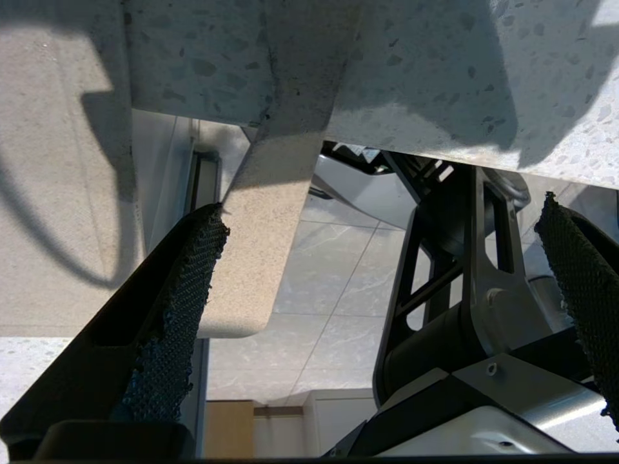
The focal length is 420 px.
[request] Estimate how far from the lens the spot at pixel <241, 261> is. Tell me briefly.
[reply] From the lens, the spot at pixel <241, 261> is about 6.0 inches away.
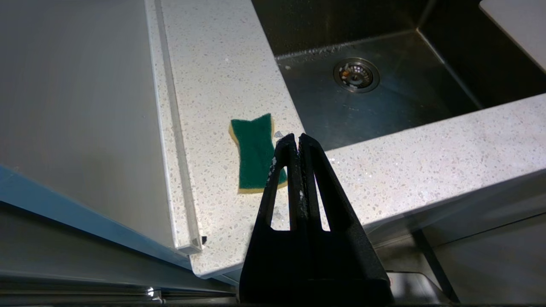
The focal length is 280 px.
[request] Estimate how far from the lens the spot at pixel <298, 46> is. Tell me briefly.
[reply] From the lens, the spot at pixel <298, 46> is about 27.5 inches away.
